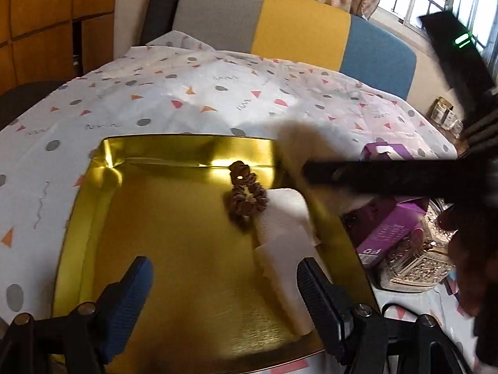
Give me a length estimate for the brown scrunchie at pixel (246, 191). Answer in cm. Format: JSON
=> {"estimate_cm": 6.0}
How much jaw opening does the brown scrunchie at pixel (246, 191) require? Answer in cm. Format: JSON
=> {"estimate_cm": 3.9}
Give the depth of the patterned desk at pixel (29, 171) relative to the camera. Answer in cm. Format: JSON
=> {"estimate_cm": 29.7}
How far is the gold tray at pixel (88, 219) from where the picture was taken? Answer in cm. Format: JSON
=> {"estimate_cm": 24.3}
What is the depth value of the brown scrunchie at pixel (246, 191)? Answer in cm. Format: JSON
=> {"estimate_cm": 29.3}
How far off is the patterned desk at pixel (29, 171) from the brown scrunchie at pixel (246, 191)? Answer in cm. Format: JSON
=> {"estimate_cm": 34.2}
